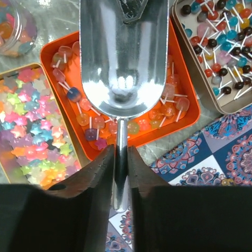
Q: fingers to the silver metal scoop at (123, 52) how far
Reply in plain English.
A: Measured at the fingertips, my distance to the silver metal scoop at (123, 52) is 71 millimeters.
